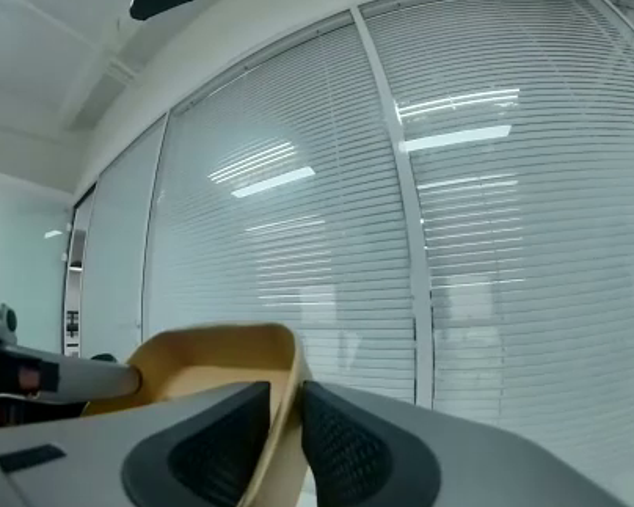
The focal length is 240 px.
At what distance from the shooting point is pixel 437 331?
45.8 centimetres

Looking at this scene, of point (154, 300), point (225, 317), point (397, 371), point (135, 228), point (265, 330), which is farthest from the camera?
point (135, 228)

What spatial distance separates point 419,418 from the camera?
6.6 centimetres

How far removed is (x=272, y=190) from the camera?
706mm

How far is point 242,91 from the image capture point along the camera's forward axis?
879 mm

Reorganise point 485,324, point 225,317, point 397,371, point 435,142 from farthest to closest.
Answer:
point 225,317, point 435,142, point 397,371, point 485,324

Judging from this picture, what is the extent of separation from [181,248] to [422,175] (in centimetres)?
84.7

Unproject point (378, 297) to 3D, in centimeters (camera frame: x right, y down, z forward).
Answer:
(14.2, 9.9, 52.8)

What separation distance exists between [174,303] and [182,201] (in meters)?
0.42

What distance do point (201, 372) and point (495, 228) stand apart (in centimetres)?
57.1

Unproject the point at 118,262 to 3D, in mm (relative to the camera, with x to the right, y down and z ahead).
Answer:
(-1072, 35, 1035)

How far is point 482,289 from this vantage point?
1.442 feet

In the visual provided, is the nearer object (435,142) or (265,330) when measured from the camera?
(265,330)

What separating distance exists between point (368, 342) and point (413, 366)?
11.3 cm

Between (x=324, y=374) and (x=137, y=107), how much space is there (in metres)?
2.18

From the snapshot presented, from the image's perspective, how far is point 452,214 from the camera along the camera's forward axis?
49.1 cm

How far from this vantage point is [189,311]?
2.474 ft

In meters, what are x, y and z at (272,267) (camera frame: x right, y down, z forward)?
(-0.126, 0.039, 0.656)

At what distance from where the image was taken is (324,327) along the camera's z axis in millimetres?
565

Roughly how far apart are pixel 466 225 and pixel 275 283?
0.49 meters

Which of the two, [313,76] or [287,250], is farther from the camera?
[313,76]

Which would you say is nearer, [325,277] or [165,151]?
[325,277]

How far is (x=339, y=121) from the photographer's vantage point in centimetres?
65.6
